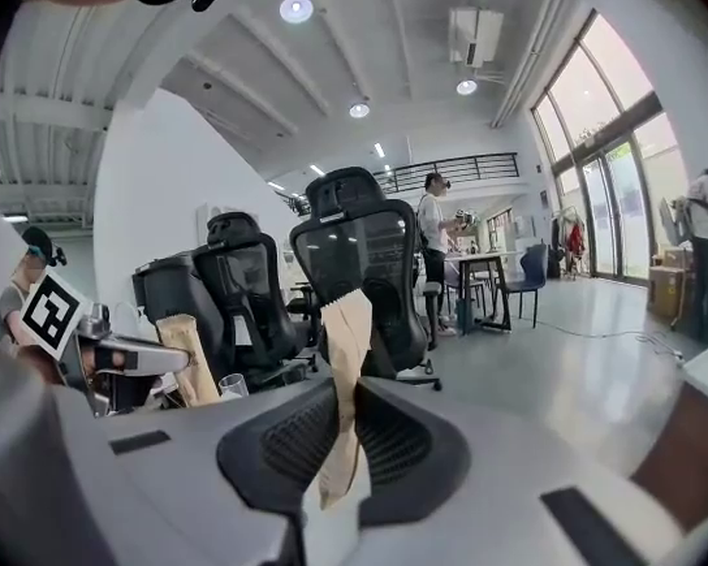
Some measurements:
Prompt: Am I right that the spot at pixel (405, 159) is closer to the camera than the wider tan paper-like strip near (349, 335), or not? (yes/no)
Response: no

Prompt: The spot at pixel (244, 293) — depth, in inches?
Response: In camera coordinates, the spot at pixel (244, 293) has a depth of 36 inches.

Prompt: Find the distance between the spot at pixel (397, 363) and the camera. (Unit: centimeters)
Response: From the lens, the spot at pixel (397, 363) is about 73 centimeters away.

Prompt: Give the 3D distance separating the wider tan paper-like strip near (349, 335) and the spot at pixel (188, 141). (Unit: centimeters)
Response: A straight line from the wider tan paper-like strip near (349, 335) to the spot at pixel (188, 141) would be 370 centimeters long.

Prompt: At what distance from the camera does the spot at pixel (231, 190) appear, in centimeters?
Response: From the lens, the spot at pixel (231, 190) is about 272 centimeters away.

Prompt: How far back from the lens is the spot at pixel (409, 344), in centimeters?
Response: The spot at pixel (409, 344) lies at roughly 73 centimeters from the camera.

